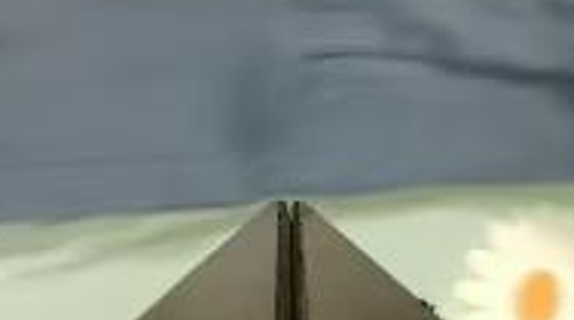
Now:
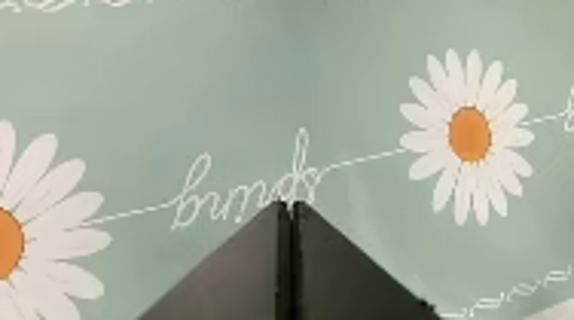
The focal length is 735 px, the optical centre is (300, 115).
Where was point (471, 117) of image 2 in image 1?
[540, 279]
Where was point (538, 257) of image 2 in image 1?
out of view
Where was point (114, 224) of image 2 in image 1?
out of view
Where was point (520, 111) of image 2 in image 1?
out of view
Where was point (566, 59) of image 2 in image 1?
out of view
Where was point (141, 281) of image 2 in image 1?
out of view
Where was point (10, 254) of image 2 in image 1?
out of view
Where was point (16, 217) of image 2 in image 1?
out of view
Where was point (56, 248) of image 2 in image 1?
out of view
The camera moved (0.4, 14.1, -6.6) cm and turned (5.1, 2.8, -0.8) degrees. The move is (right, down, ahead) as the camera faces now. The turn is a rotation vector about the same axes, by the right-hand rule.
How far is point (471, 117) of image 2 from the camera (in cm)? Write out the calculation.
Same point in image 1: (540, 279)
Lens distortion: small
Without the rotation = (540, 279) rotated by (-5.1, -2.8, 0.8) degrees = (503, 349)
Shift in y = 349 - 117 = 232 px
Pixels from centre = 349 - 115 = 234 px
Depth = (focal length * move down - pixels from centre * move ahead) / shift = (735 * 14.1 - 234 * (-6.6)) / 232 = (10363.5 - (-1544.4)) / 232 = 11907.9 / 232 = 51.3 cm
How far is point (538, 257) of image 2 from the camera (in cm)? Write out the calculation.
Same point in image 1: out of view, so can't triangulate
Depth: about 52.5 cm
